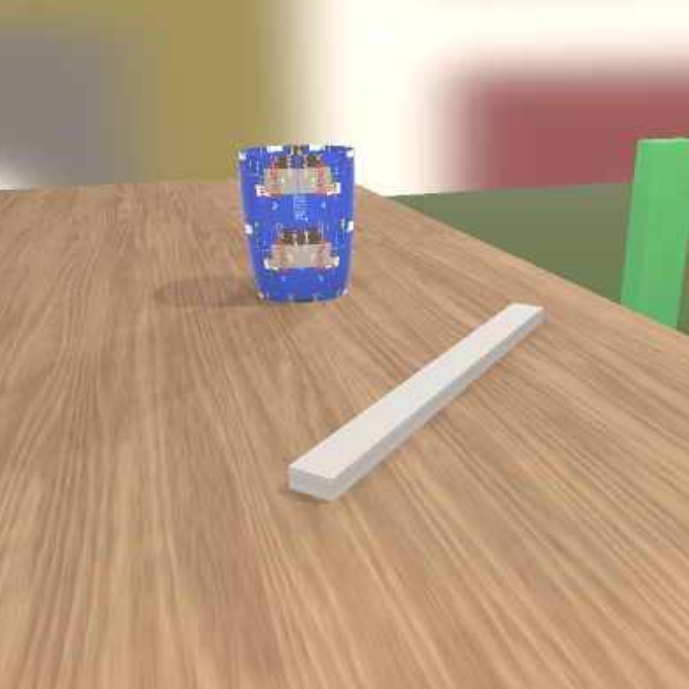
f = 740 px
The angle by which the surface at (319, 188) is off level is 89°.
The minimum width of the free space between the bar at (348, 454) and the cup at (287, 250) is 134 mm.
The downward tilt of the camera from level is 20°.
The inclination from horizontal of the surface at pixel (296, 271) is 82°.
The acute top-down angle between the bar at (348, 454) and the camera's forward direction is 33°.
